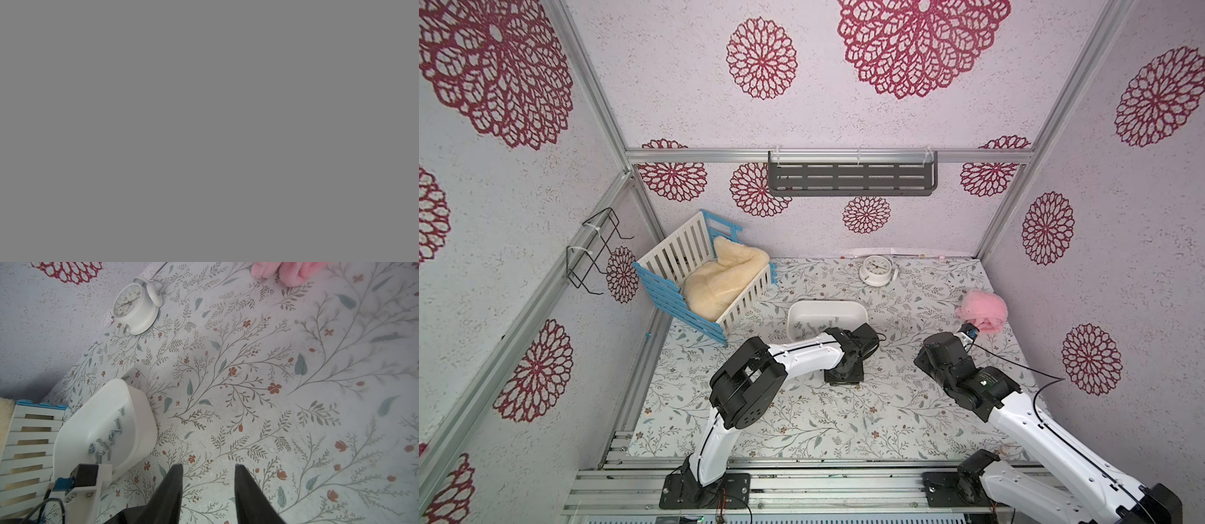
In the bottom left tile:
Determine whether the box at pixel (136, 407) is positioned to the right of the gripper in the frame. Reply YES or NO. NO
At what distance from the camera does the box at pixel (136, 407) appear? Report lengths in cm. 26.2
